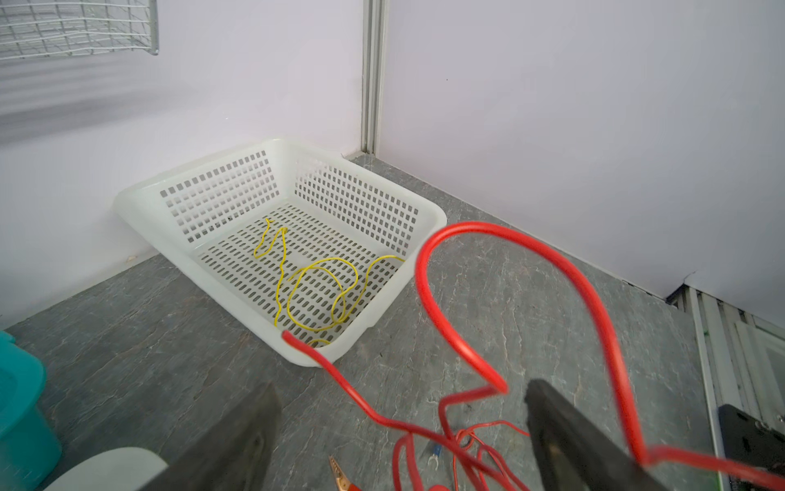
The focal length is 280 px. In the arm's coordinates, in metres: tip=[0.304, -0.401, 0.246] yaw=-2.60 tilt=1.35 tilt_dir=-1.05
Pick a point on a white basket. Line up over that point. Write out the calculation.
White basket: at (200, 208)
Where the gripper would land: below the picture
Offset right in the picture ≈ -0.273 m
Offset up in the picture ≈ 0.304 m
Picture right, in the arm's axes = (cos(yaw), sin(yaw)) = (cos(-2.60), sin(-2.60)) = (-0.857, -0.516)
Picture up, in the arm's axes = (-sin(yaw), cos(yaw)) = (0.516, -0.857)
Move = offset right × picture right + offset up × picture up = -0.273 × (-0.857, -0.516) + 0.304 × (0.516, -0.857) = (0.391, -0.120) m
Target = tip + move = (0.304, -0.401) + (0.391, -0.120) = (0.695, -0.521) m
Distance to move = √(0.391² + (-0.120)²) = 0.409 m
Already lined up (within 0.02 m)? 0.409 ≥ 0.02, so no
